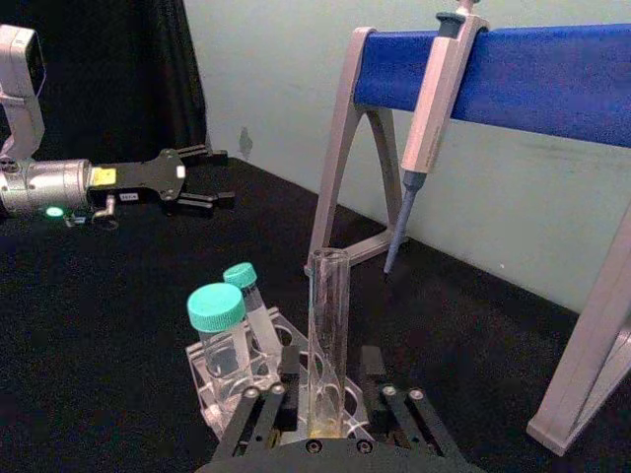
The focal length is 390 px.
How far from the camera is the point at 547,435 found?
276mm

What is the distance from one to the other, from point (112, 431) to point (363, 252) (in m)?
0.333

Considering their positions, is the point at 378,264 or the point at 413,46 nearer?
the point at 413,46

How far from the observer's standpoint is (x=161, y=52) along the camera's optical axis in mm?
935

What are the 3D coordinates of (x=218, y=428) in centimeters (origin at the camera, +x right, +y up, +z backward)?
(-7.3, -14.8, -29.7)

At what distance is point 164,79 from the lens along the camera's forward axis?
0.964 meters

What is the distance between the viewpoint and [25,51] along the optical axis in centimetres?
29.5

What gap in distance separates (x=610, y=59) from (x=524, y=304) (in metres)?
0.262

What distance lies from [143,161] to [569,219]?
97.0 cm

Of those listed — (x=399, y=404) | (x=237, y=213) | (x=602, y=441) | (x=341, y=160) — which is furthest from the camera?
(x=237, y=213)

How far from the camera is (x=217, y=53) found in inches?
34.59

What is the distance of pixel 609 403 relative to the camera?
30.6 cm

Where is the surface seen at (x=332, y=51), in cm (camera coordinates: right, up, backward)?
(3.0, 28.0, -58.3)

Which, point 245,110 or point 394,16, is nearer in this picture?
point 394,16

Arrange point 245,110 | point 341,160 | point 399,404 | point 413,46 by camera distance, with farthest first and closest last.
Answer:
1. point 245,110
2. point 341,160
3. point 413,46
4. point 399,404

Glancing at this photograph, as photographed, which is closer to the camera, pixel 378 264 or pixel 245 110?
pixel 378 264

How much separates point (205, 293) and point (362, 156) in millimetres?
421

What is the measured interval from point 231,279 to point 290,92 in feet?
1.738

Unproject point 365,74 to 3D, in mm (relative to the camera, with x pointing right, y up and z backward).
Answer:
(53, 164, -391)

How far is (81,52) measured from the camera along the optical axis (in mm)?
862

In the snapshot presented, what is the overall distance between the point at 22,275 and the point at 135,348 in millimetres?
261

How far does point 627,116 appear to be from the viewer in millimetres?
226

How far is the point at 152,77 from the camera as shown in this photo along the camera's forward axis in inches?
38.15
